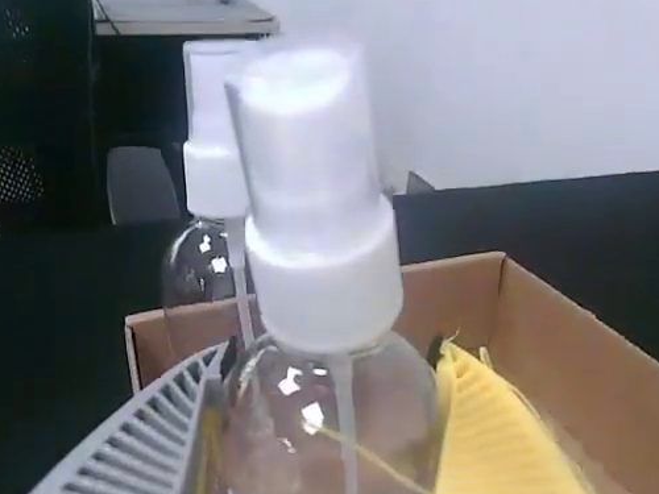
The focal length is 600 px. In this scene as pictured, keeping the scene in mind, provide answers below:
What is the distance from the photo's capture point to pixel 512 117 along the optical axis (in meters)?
1.04

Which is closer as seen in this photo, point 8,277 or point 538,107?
point 8,277

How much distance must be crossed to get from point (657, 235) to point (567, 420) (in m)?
0.24

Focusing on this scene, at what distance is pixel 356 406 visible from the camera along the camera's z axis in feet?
0.33

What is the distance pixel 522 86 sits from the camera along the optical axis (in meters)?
1.01

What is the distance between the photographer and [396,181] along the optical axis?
1439 mm

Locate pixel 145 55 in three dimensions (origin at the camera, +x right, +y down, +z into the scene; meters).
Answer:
(-0.457, -0.475, 1.477)

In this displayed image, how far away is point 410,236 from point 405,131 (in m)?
1.02

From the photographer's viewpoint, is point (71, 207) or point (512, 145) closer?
point (71, 207)

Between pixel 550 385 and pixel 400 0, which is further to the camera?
pixel 400 0

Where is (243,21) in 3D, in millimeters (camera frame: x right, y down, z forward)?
(-220, -575, 1520)

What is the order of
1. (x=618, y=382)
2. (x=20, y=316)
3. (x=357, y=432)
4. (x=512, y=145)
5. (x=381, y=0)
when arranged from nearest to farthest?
(x=357, y=432), (x=618, y=382), (x=20, y=316), (x=512, y=145), (x=381, y=0)

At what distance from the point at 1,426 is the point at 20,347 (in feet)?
0.17

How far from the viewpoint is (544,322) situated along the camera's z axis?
0.23 meters

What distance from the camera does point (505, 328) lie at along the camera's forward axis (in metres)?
0.26

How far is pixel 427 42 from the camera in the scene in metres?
1.25

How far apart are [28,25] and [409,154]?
106.5 centimetres

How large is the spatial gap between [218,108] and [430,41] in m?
1.19

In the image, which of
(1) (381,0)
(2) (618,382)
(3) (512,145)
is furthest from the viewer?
(1) (381,0)

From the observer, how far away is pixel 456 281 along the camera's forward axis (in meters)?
0.25

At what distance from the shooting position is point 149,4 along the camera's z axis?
1.60 m

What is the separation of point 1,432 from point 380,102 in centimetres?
131.9

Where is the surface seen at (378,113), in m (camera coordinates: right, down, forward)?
(0.121, -0.326, 1.463)
